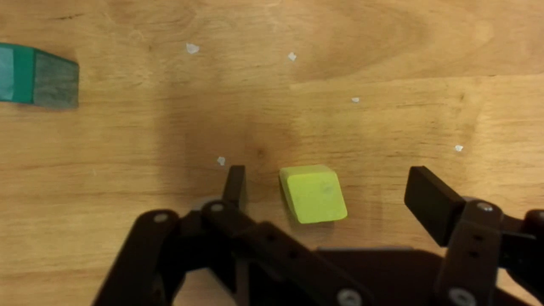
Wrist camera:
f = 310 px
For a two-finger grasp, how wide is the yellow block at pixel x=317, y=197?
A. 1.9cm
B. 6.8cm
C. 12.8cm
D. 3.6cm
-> D.
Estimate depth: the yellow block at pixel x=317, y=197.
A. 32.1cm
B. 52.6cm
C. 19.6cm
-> C.
